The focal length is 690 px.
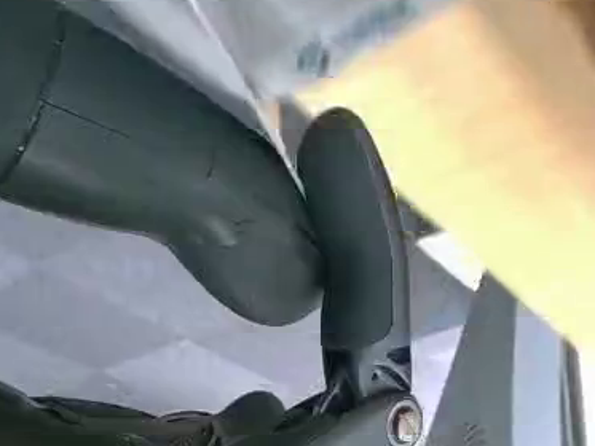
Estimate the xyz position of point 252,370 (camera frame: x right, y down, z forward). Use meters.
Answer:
(-0.151, 0.514, 2.383)

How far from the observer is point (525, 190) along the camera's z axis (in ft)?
0.873

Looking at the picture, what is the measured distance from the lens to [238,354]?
7.497 ft

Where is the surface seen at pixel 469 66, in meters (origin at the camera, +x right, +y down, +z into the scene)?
(0.056, -0.050, 0.222)

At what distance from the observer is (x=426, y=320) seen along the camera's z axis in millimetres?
1914

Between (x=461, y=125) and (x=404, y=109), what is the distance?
0.071ft

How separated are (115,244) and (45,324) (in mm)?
621

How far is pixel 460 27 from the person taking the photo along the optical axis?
0.211 m

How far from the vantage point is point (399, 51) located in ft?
0.727

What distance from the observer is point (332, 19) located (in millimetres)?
177

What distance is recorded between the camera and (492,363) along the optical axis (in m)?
1.284

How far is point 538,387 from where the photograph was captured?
1299 millimetres

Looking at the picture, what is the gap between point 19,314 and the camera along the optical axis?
7.438 ft

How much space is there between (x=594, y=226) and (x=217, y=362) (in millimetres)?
2182

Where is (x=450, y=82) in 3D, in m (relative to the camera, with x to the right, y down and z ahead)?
(0.051, -0.046, 0.228)
